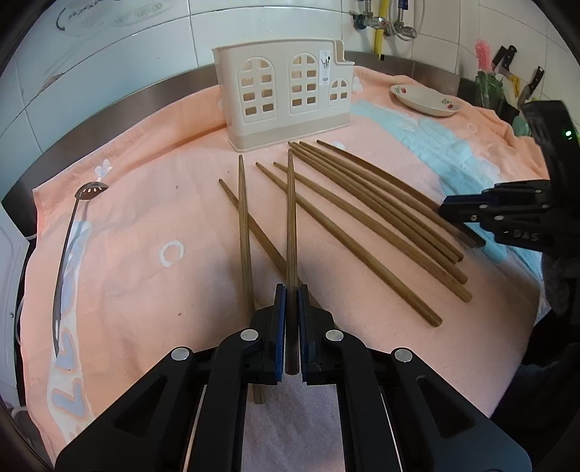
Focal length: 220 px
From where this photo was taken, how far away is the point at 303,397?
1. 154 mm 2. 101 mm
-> 2. 101 mm
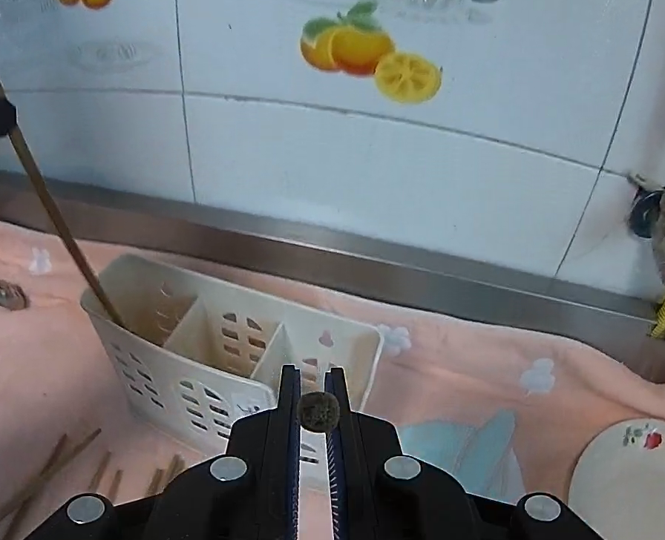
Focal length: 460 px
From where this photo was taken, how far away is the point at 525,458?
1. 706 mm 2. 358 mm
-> 2. 358 mm
